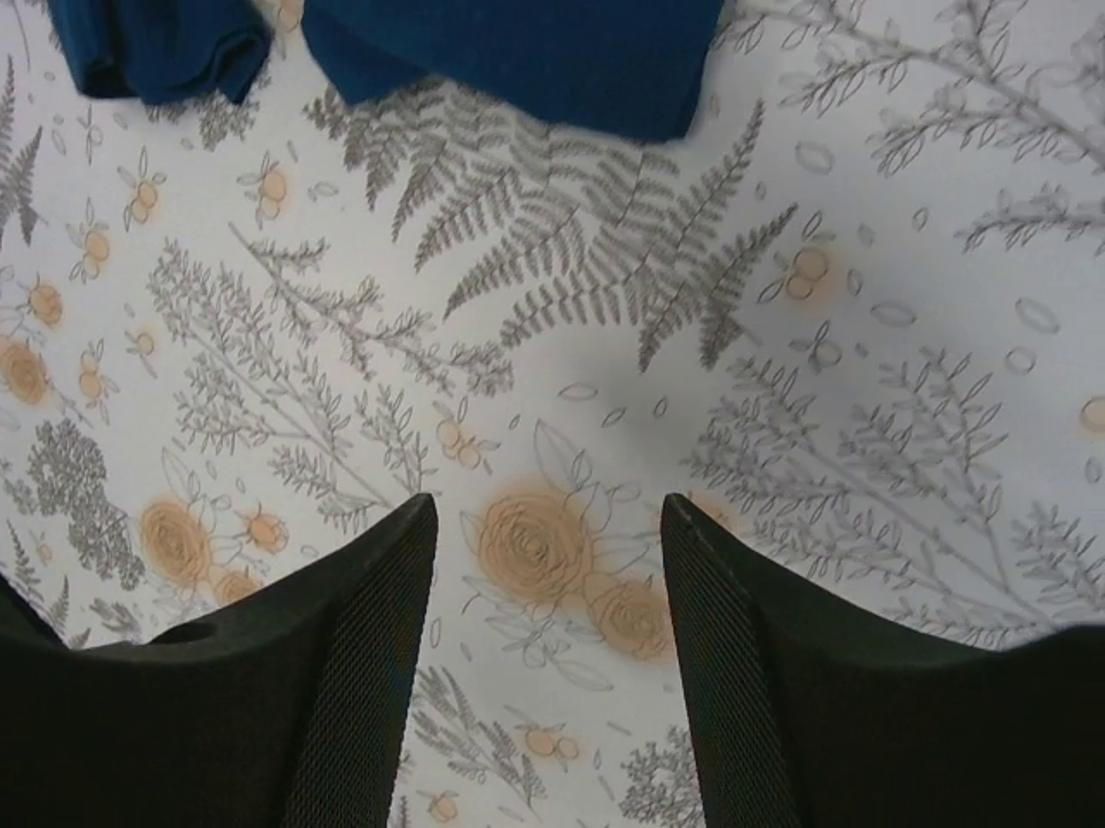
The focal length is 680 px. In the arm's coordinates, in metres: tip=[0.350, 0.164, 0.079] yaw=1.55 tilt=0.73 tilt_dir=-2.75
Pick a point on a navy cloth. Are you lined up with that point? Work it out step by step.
Navy cloth: at (151, 50)
Where the gripper would land if lowered vertically: (623, 441)
Gap right in the image ≈ -0.152 m
Gap up in the image ≈ 0.122 m
Image right, in the arm's axes = (cos(yaw), sin(yaw)) = (cos(1.55), sin(1.55)) = (0.021, 1.000)
Image up, in the arm's axes = (-sin(yaw), cos(yaw)) = (-1.000, 0.021)
Move = gap right · image right + gap up · image up = -0.152 · (0.021, 1.000) + 0.122 · (-1.000, 0.021) = (-0.125, -0.149) m
Goal = tip + move = (0.350, 0.164) + (-0.125, -0.149) = (0.225, 0.015) m
Length of the move = √((-0.125)² + (-0.149)²) = 0.194 m
Lined up (within 0.02 m)? 0.194 ≥ 0.02, so no
